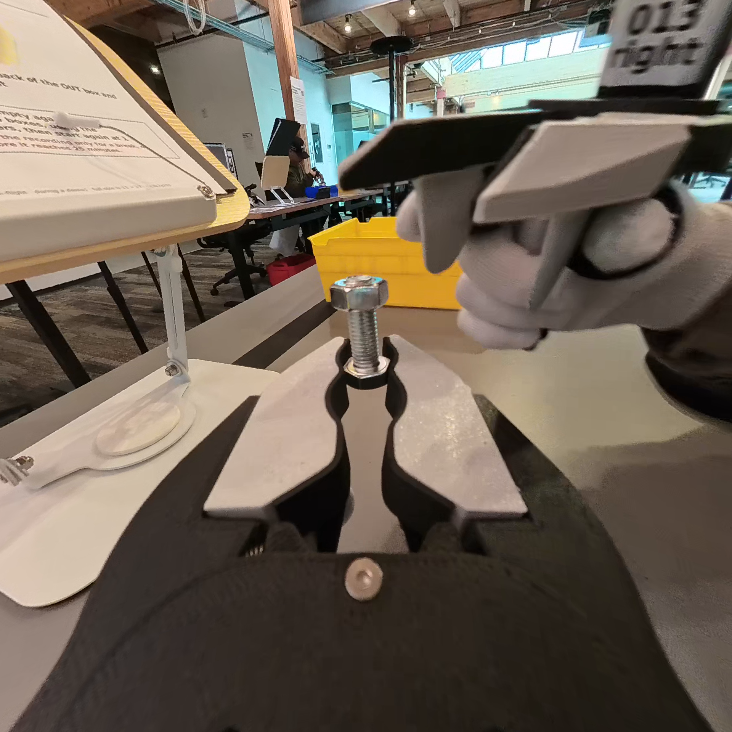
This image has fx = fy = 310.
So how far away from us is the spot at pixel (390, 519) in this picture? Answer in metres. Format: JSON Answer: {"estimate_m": 0.190}
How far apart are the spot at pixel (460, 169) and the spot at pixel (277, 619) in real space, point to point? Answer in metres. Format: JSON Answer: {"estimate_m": 0.135}
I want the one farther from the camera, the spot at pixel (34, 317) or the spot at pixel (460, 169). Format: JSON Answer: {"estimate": "spot at pixel (34, 317)"}
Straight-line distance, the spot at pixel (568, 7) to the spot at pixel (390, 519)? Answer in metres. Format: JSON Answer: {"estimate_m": 8.178}
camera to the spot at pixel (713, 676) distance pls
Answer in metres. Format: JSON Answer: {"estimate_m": 0.125}
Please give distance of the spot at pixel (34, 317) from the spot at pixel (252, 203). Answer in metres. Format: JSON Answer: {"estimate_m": 1.693}
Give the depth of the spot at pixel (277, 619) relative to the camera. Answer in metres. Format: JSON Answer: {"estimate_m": 0.045}
